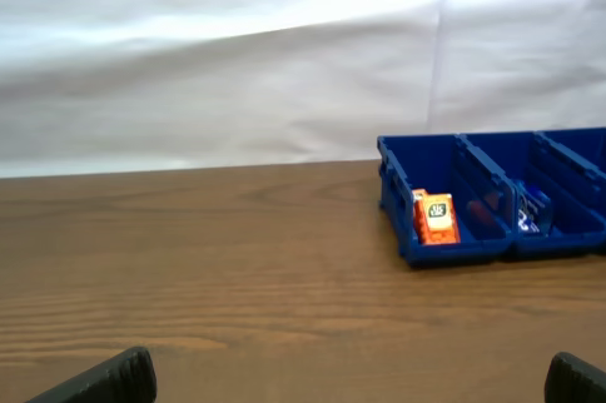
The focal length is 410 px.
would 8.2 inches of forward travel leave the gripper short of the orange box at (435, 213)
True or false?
true
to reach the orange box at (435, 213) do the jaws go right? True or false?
true
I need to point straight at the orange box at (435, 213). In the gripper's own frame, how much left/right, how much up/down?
right by 2.9 inches; down by 3.7 inches
